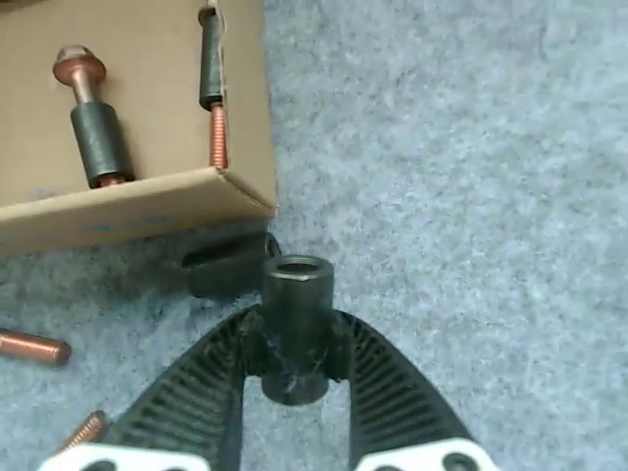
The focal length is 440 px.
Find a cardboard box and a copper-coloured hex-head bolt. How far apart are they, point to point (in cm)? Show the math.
Cardboard box: pixel (147, 39), depth ≈ 20.2 cm
Copper-coloured hex-head bolt: pixel (77, 69), depth ≈ 18.9 cm
Offset in the image plane ≈ 3.1 cm
Depth offset = 20.2 - 18.9 = 1.3 cm
Distance = √(offset in the image plane² + depth offset²) = √(3.1² + 1.3²) = 3.4 cm
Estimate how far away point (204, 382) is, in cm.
9.3
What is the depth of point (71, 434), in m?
0.182
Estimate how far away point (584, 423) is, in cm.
14.2
